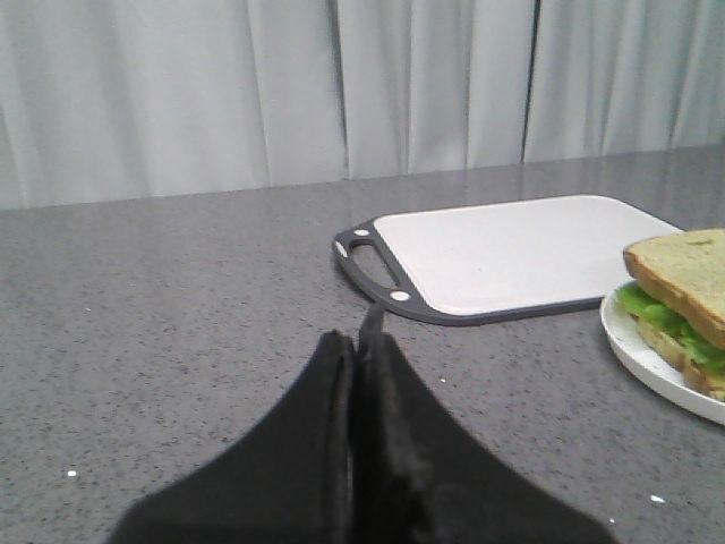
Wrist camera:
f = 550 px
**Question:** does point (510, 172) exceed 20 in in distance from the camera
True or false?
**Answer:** true

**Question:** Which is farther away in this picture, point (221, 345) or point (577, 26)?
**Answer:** point (577, 26)

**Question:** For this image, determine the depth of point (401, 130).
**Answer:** about 31.7 in

